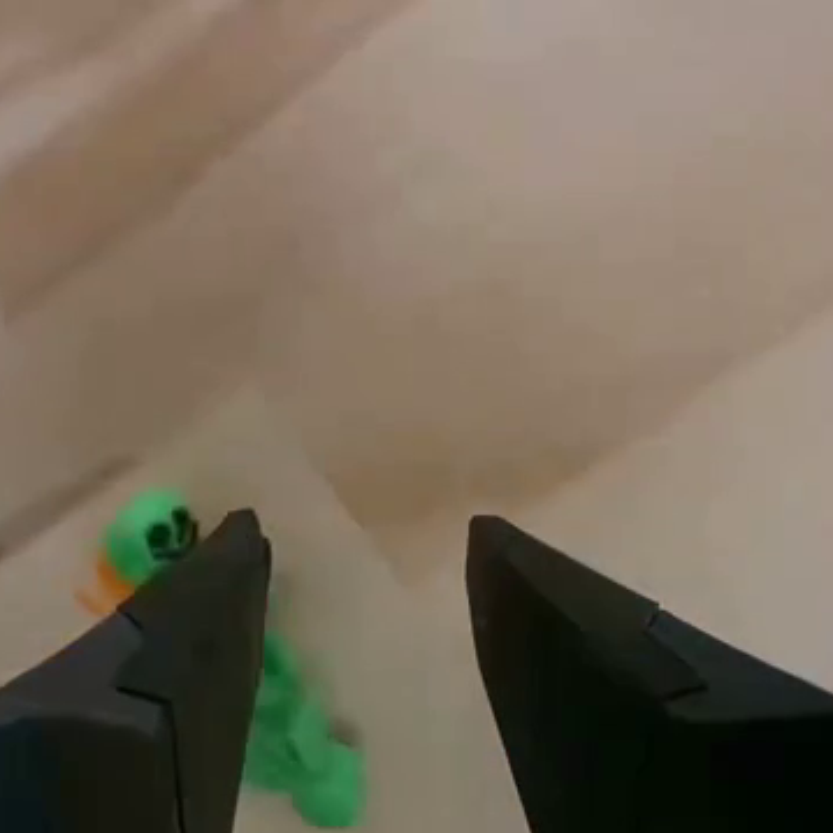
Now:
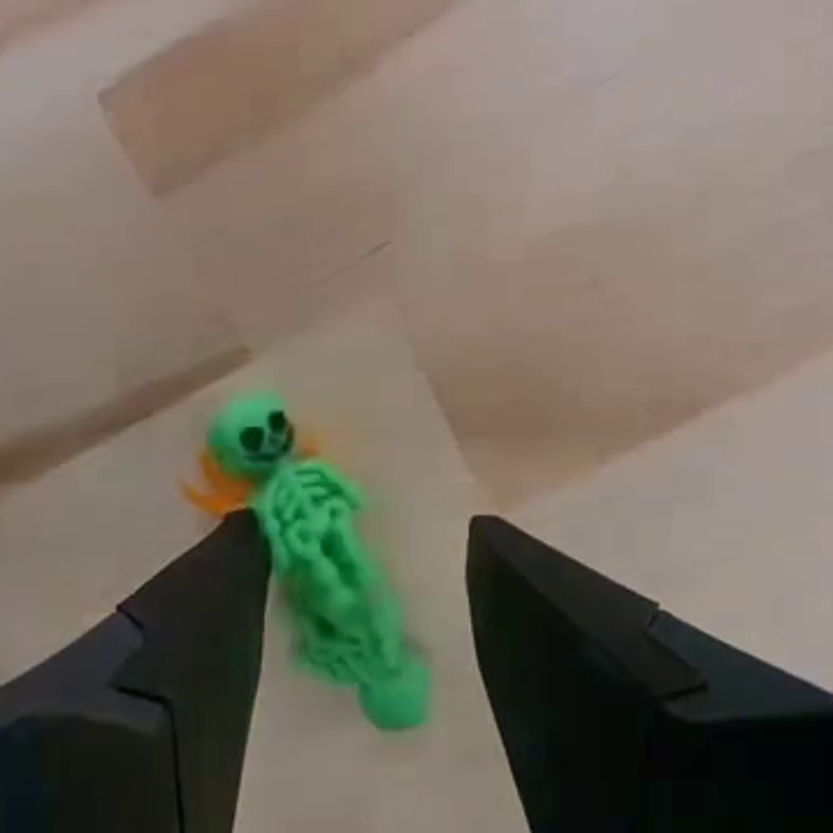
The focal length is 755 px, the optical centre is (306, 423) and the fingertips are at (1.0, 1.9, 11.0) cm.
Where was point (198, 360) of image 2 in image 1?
[83, 471]
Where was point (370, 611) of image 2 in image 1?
[287, 716]
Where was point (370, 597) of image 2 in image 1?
[289, 695]
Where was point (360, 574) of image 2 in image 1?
[281, 669]
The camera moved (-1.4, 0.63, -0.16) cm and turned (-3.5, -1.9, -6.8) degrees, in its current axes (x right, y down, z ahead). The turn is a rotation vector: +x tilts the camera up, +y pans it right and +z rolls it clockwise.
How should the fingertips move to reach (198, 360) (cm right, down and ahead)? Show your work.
Match in image 1: (83, 471)
Lens distortion: small
With the camera's turn undone = (83, 471) rotated by (3.5, 1.9, 6.8) degrees = (109, 400)
Disparity in x = 109 - 198 = -89 px
Pixels from centre = 109 - 306 = -197 px
Depth = (focal length * move right - pixels from centre * move ahead) / disparity = (755 * (-1.4) - (-197) * (-0.16)) / (-89) = (-1057 - 31.52) / (-89) = -1088.52 / (-89) = 12.2 cm
Right of the camera = (x - centre x) * depth / focal length = (198 - 306) * 12.2 / 755 = -1.7 cm
Down from the camera = (y - centre y) * depth / focal length = (360 - 423) * 12.2 / 755 = -1.0 cm
From the fingertips = (right, down, depth) - fingertips = (-1.7, -1.0, 12.2) - (1.0, 1.9, 11.0) = (-2.7, -2.9, 1.2) cm
Is that point where the fingertips would close? no
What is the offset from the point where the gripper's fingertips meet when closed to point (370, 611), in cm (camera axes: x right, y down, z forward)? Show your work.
Match in image 1: (287, 716)
Lens distortion: small
With the camera's turn undone = (287, 716) rotated by (3.5, 1.9, 6.8) degrees = (281, 661)
Disparity in x = 281 - 370 = -89 px
Pixels from centre = 281 - 306 = -25 px
Depth = (focal length * move right - pixels from centre * move ahead) / disparity = (755 * (-1.4) - (-25) * (-0.16)) / (-89) = (-1057 - 4) / (-89) = -1061 / (-89) = 11.9 cm
Right of the camera = (x - centre x) * depth / focal length = (370 - 306) * 11.9 / 755 = 1.0 cm
Down from the camera = (y - centre y) * depth / focal length = (611 - 423) * 11.9 / 755 = 3.0 cm
From the fingertips = (right, down, depth) - fingertips = (1.0, 3.0, 11.9) - (1.0, 1.9, 11.0) = (0.0, 1.1, 0.9) cm
Is that point where the fingertips would close? maybe
